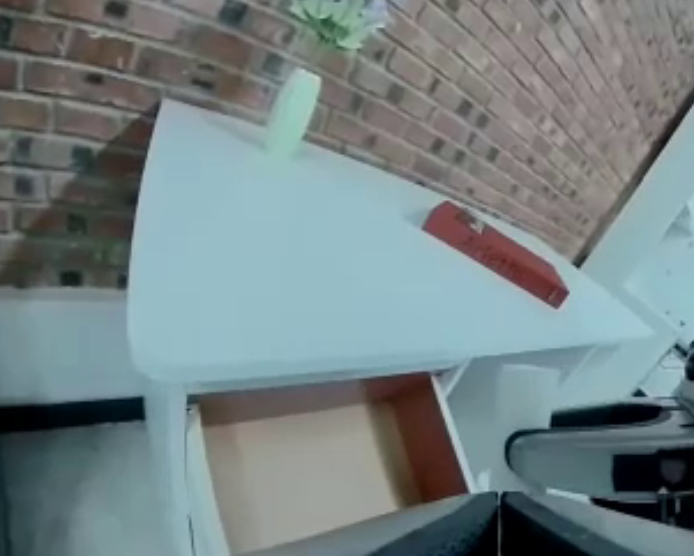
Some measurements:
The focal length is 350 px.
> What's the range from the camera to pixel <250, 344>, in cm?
20.4cm
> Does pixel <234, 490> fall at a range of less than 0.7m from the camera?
Yes
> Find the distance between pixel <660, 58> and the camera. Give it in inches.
37.7in
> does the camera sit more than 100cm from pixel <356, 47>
No
